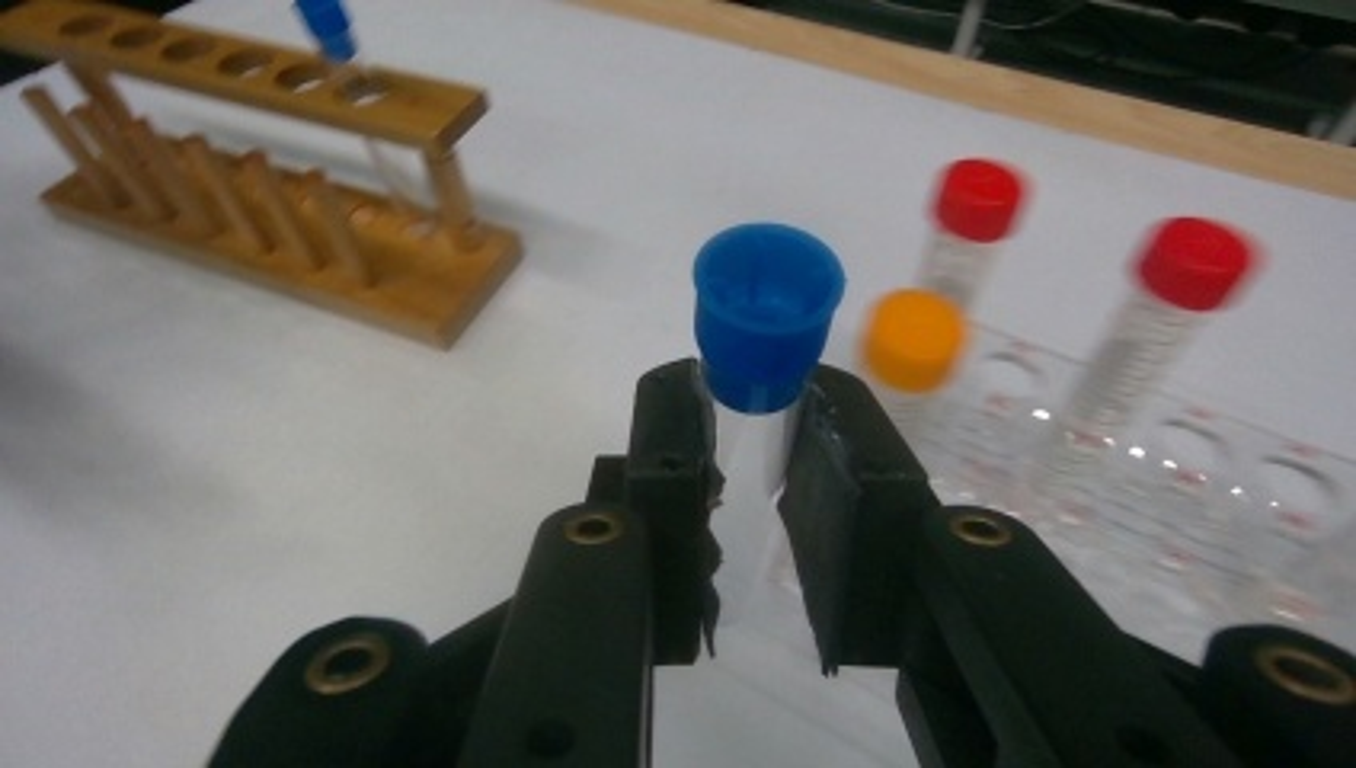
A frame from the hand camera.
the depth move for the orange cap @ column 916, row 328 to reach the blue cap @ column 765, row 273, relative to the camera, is closer
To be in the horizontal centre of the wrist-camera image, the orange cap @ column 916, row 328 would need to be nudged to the left.
